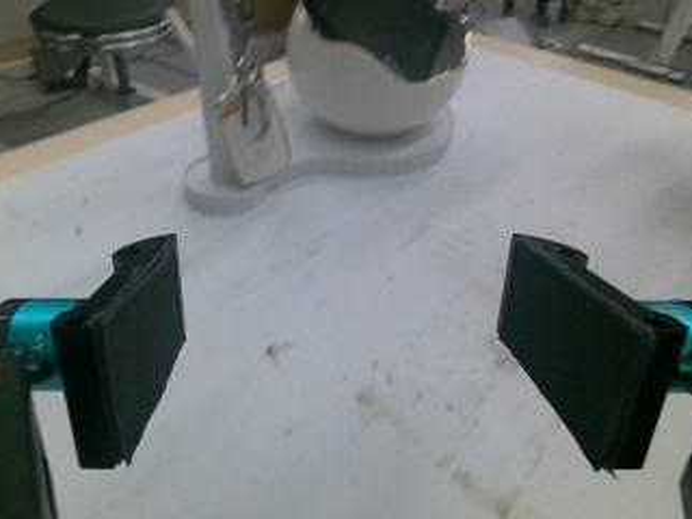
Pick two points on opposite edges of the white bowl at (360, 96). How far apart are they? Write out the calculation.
True size ≈ 12.3 cm
Edges: (288, 64), (457, 87)
Size in pixels = √((457 − 288)² + (87 − 64)²) = 171 px
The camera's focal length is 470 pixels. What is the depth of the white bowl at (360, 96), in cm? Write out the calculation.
Depth = focal length × true size ÷ size in pixels = 470 × 12.3 ÷ 171 = 33.8 cm
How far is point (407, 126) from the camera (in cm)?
34.6
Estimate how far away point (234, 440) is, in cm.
20.1
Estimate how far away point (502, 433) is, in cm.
20.6
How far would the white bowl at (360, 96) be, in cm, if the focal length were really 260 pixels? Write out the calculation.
Depth = focal length × true size ÷ size in pixels = 260 × 12.3 ÷ 171 = 18.7 cm
